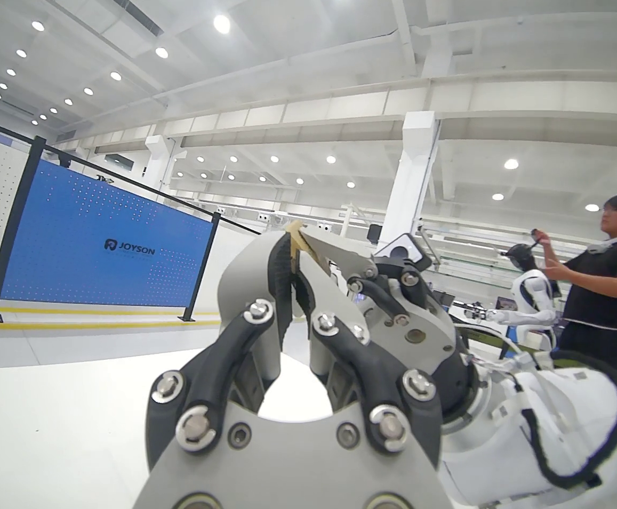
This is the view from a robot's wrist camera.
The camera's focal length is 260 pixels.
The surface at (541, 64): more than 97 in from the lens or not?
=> yes
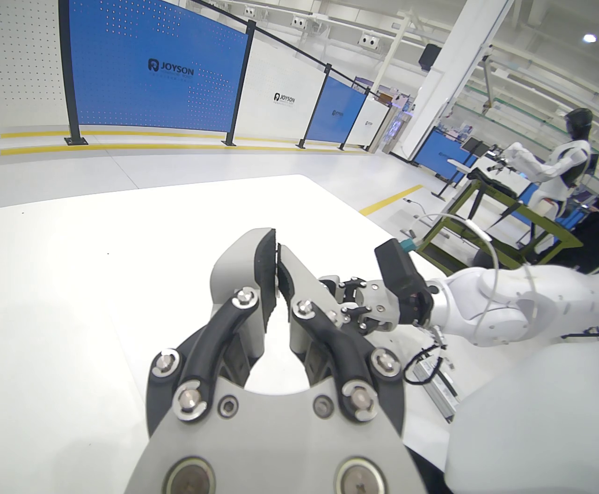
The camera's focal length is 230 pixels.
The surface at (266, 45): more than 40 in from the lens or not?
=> yes
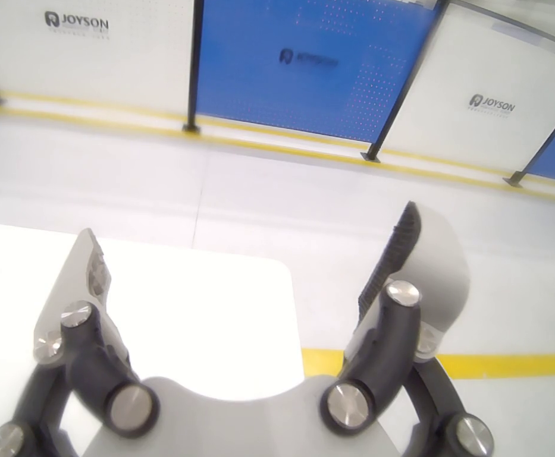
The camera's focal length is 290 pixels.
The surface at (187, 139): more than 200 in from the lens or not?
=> no
